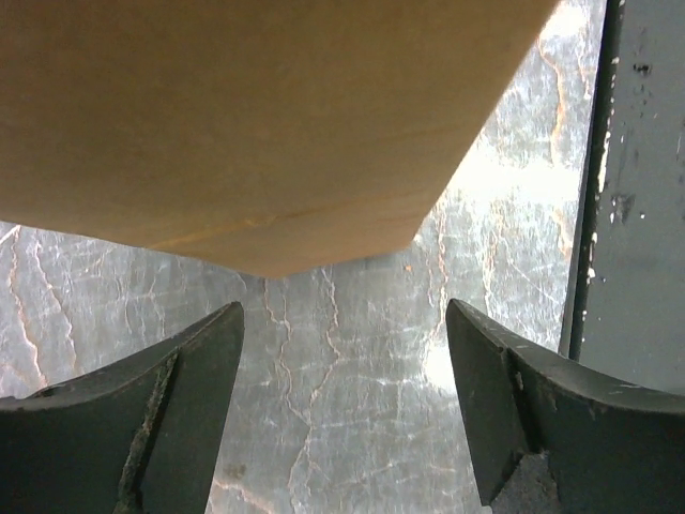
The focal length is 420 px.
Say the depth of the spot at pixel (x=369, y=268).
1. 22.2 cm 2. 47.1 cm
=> 1
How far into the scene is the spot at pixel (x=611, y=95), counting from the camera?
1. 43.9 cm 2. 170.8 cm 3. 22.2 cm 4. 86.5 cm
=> 3
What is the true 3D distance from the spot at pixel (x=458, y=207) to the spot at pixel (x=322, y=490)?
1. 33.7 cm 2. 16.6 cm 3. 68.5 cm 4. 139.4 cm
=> 2
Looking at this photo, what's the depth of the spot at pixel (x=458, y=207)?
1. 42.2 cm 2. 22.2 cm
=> 2
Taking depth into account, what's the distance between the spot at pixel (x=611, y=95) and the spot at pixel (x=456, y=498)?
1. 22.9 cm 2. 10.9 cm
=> 1
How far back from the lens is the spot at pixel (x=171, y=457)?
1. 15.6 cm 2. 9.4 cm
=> 2
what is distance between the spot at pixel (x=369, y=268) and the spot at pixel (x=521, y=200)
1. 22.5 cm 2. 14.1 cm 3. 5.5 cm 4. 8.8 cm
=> 4
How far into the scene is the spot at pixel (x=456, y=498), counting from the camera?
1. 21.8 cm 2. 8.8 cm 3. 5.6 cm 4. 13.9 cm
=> 1
